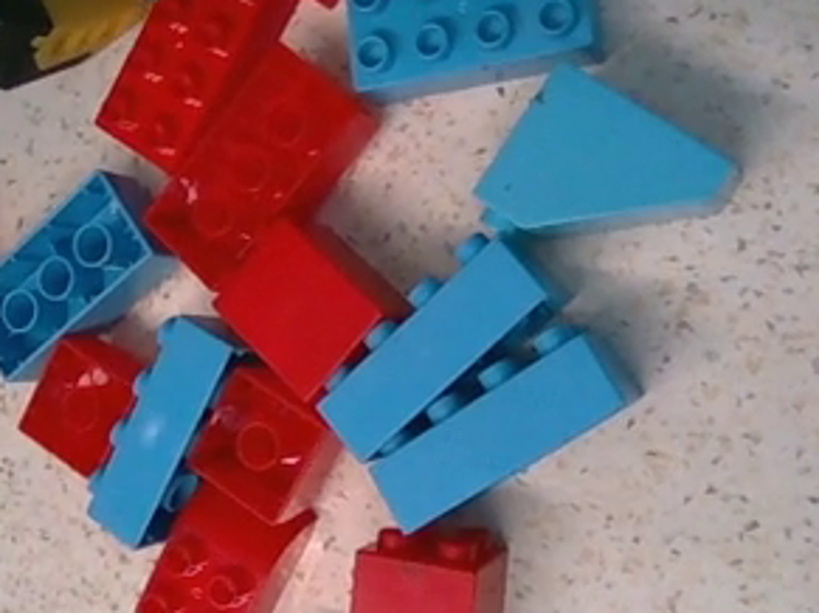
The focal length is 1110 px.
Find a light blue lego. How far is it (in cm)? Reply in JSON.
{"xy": [496, 296], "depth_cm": 26.4}
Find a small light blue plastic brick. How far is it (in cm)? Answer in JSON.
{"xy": [465, 15], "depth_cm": 28.2}
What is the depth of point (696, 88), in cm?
27.7
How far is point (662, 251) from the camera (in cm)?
27.9
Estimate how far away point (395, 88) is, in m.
0.29
